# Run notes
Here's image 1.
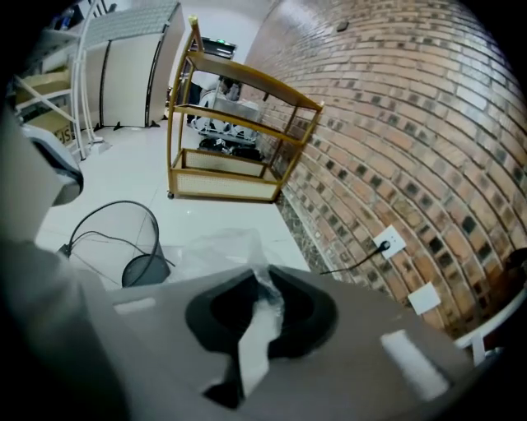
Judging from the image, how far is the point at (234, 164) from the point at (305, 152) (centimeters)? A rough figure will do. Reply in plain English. It's about 51 cm.
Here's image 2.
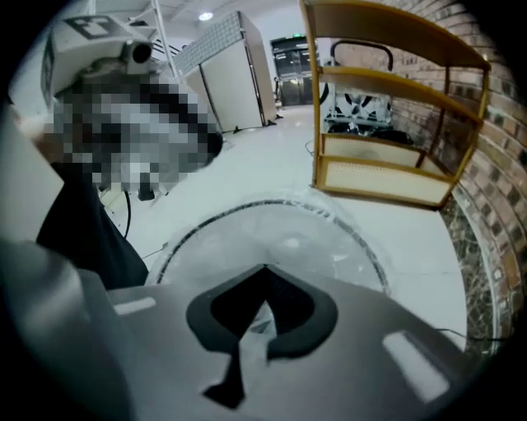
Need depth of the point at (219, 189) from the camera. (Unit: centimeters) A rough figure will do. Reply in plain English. Depth: 71 cm.
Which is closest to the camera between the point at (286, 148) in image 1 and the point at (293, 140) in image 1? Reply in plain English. Looks like the point at (293, 140) in image 1.
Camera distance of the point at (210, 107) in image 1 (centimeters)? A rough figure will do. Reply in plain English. Maybe 96 cm.
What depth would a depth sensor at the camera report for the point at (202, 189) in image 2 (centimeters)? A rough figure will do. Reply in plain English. I'd estimate 75 cm.
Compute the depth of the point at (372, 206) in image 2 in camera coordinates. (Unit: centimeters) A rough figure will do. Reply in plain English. 42 cm or so.
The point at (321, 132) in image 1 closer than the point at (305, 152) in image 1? yes
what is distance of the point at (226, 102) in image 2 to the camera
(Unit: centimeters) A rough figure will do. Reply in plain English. Depth: 155 cm.
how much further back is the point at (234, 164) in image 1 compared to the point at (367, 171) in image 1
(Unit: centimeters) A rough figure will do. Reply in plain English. I'd say 49 cm.
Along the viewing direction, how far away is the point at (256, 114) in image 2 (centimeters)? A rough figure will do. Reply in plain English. Close to 155 cm.
